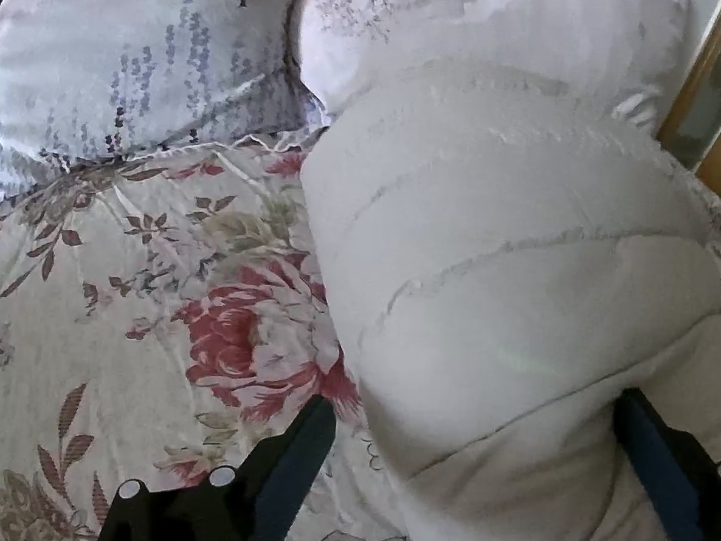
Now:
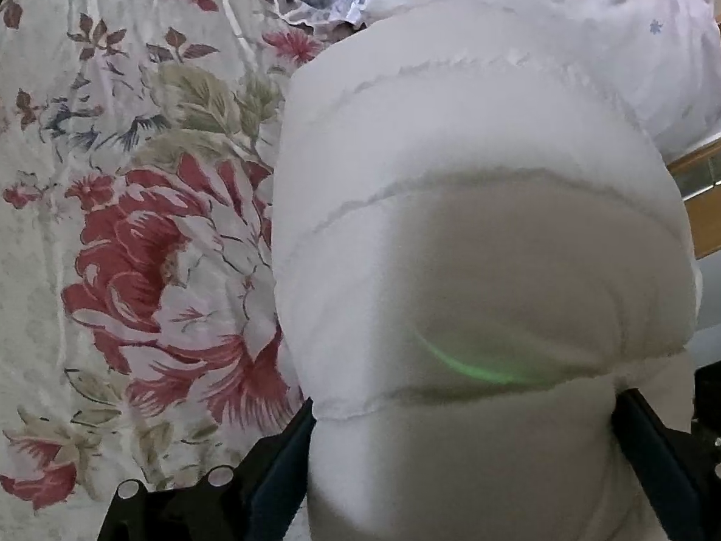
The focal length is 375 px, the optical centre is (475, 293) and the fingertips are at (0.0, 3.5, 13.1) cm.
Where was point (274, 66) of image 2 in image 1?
[283, 186]
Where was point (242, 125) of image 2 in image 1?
[275, 234]
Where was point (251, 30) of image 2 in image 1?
[255, 171]
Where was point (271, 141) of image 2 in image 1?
[300, 235]
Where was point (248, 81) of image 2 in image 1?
[267, 205]
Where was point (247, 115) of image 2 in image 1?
[276, 226]
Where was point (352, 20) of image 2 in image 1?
[327, 123]
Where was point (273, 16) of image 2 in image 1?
[266, 153]
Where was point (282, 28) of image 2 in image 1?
[276, 157]
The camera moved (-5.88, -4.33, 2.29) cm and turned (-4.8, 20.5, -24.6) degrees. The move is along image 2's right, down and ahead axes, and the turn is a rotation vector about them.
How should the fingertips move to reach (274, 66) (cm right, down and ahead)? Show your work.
Match in image 1: (283, 186)
Lens distortion: too large to triangulate
Estimated depth ≈ 15.9 cm
Right of the camera ≈ -11.3 cm
Down from the camera ≈ -12.8 cm
Offset = (right, down, depth) - fingertips = (-11.3, -12.8, 15.9) - (0.0, 3.5, 13.1) = (-11.3, -16.3, 2.8) cm
Would closing now pinch that exact spot? no
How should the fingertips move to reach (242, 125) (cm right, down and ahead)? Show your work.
Match in image 1: (275, 234)
Lens distortion: too large to triangulate
Estimated depth ≈ 13.6 cm
Right of the camera ≈ -10.8 cm
Down from the camera ≈ -7.8 cm
Offset = (right, down, depth) - fingertips = (-10.8, -7.8, 13.6) - (0.0, 3.5, 13.1) = (-10.8, -11.3, 0.5) cm
Would closing now pinch that exact spot? no
